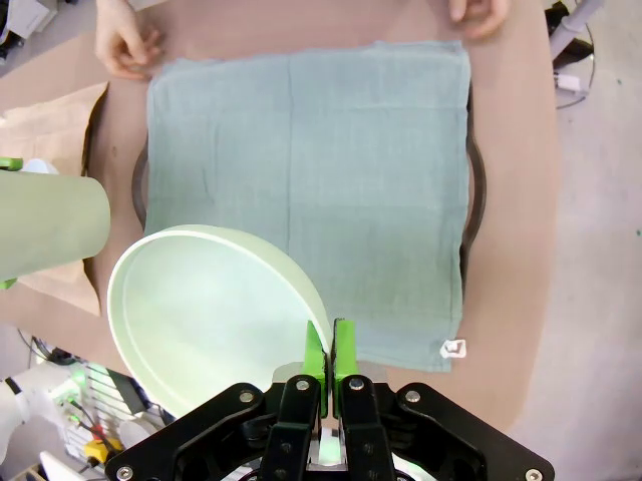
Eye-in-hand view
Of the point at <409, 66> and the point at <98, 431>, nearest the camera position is the point at <409, 66>.
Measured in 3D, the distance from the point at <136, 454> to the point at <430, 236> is 13.7 in.
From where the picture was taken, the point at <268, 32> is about 15.8 in away.
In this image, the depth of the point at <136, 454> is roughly 3.0 in.
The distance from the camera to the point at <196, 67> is 16.6 in.
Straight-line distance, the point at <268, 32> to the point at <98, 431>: 36.8 in.
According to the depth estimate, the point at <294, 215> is 16.2 in from the camera.
